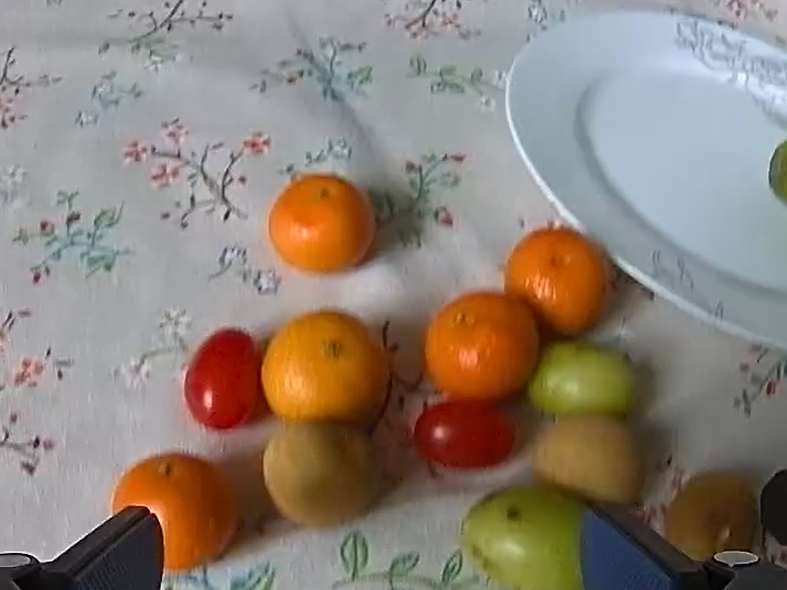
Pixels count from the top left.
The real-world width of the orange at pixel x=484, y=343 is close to 31 mm.
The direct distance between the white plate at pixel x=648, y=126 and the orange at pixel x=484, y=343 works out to 158 mm.
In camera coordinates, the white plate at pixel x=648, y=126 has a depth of 321 mm.
